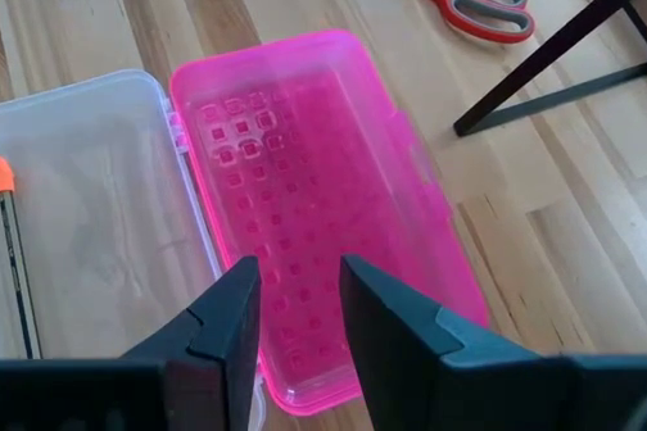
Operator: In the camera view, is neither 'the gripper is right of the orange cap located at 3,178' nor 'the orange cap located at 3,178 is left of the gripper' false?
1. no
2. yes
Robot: 2. yes
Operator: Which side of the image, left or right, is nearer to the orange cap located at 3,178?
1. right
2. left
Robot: 2. left
